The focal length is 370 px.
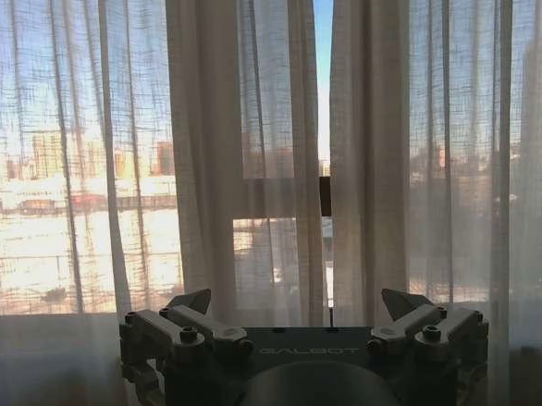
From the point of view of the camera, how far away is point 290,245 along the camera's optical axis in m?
1.071

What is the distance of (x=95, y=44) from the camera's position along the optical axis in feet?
3.758

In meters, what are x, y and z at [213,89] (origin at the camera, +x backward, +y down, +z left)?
(-1.025, -0.316, 0.160)

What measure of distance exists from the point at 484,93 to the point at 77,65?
4.174ft

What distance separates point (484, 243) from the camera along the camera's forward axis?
1105 millimetres

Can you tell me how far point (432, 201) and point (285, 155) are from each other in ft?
1.534

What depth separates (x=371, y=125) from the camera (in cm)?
107.0

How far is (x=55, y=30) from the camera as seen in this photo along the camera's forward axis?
116.1 centimetres

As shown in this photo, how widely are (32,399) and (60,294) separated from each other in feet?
1.133

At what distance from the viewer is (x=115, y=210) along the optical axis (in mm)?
1124

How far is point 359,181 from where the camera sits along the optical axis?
3.506ft

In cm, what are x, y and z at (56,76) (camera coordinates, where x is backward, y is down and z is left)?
(-116.0, -39.8, 67.2)

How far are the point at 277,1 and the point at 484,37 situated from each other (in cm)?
64.4

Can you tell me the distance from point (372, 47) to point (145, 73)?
671 mm

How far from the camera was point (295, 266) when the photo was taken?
1.073 m

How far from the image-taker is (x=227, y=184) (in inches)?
41.21

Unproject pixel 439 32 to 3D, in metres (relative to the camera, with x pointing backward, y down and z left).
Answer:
(-1.086, -0.510, -0.506)

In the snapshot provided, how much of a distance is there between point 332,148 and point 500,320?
75.5 centimetres
